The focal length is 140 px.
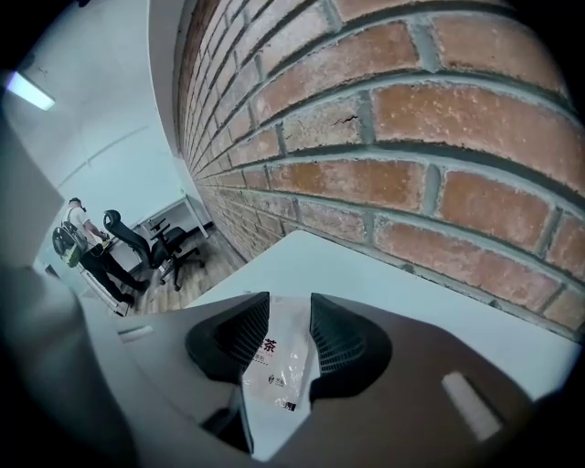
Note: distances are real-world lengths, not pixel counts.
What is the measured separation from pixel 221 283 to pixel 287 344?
0.127 meters

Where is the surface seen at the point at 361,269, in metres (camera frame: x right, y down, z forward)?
(0.085, 0.049, 0.152)

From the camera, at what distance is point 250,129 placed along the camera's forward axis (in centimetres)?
21.1

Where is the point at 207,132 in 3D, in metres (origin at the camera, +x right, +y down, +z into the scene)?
(-0.292, -0.337, 0.381)

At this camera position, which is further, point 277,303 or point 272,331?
point 277,303

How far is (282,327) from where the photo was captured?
0.377 ft

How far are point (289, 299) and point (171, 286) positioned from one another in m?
1.887

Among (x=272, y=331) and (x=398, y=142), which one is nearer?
(x=398, y=142)

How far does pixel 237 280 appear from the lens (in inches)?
7.13

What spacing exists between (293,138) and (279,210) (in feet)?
0.493

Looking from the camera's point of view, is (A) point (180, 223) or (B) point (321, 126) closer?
(B) point (321, 126)

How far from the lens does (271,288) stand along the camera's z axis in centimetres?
15.9

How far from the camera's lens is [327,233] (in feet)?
0.683

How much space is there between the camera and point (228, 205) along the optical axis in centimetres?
62.2

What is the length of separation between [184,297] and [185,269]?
0.504 m

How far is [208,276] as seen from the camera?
1288mm

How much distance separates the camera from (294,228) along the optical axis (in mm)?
273
